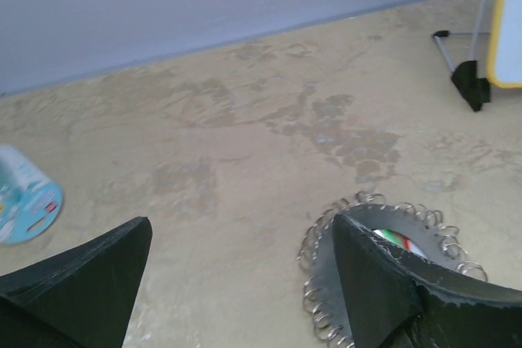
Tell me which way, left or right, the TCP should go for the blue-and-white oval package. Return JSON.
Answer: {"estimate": "left"}
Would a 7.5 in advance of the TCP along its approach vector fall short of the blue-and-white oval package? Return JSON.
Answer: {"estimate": false}
